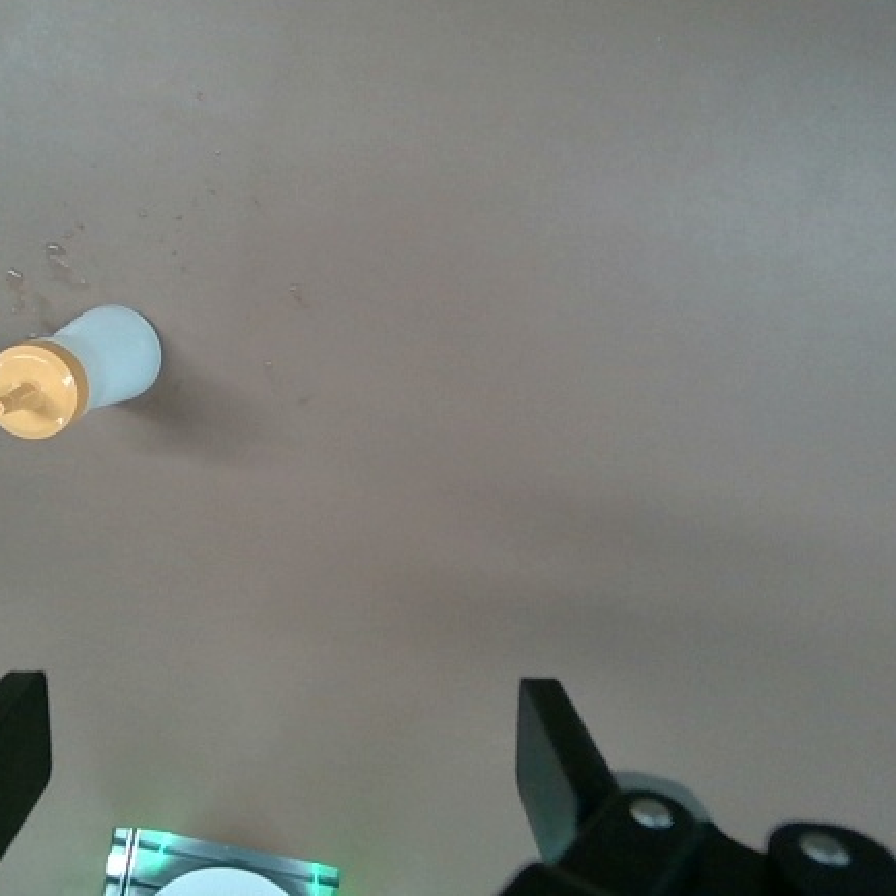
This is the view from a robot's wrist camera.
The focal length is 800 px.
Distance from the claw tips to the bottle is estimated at 14 inches.
